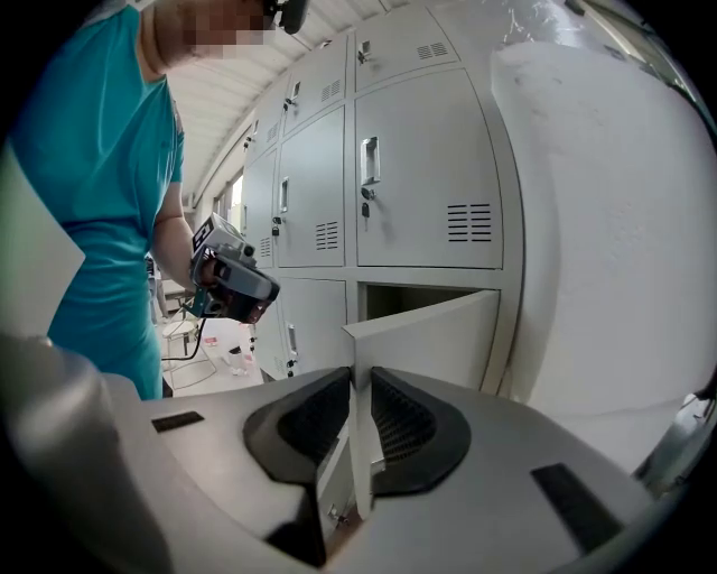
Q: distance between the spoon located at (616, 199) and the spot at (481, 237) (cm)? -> There isn't a spoon in this view.
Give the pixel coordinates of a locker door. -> (431, 338)
